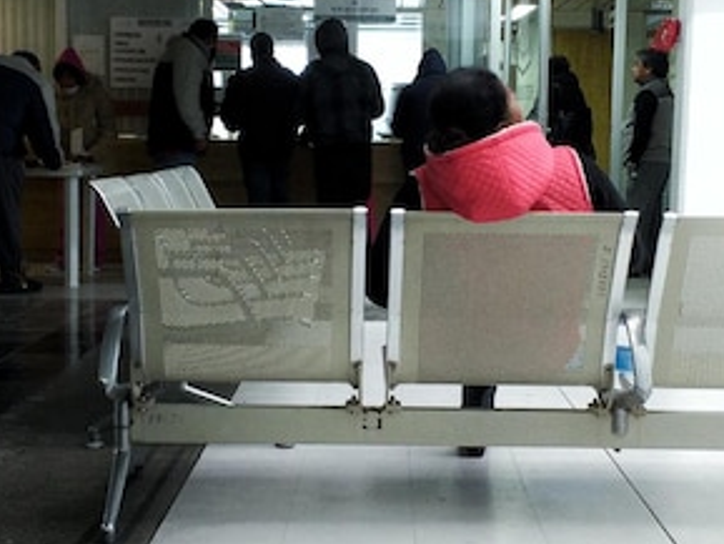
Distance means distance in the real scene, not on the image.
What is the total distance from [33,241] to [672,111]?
488cm

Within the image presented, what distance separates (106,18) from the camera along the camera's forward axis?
10611 mm

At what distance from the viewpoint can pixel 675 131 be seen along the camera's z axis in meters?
7.49

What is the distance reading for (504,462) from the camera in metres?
4.09

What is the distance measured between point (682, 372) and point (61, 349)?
11.5ft

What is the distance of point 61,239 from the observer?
374 inches

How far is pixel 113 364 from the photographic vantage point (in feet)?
10.9

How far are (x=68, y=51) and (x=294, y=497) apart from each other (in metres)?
6.56

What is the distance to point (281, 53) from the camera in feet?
35.3

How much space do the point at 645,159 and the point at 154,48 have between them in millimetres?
4528

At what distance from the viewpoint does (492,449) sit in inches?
168

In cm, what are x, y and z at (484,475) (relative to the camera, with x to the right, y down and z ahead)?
(39, 64, 393)

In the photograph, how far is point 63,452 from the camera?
13.6ft

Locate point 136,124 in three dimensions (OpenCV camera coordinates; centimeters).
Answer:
(-195, -128, 1072)

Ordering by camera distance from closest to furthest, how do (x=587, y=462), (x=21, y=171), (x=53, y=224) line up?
(x=587, y=462) < (x=21, y=171) < (x=53, y=224)

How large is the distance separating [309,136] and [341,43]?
766 millimetres

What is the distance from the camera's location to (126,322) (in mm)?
3787

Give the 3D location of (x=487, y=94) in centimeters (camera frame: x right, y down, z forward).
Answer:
(39, -55, 380)

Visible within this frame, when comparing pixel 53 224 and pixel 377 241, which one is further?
pixel 53 224

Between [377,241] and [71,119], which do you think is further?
[71,119]

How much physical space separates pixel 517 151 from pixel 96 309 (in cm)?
446

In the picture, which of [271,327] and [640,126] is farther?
[640,126]

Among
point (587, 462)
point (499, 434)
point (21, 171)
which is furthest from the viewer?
point (21, 171)
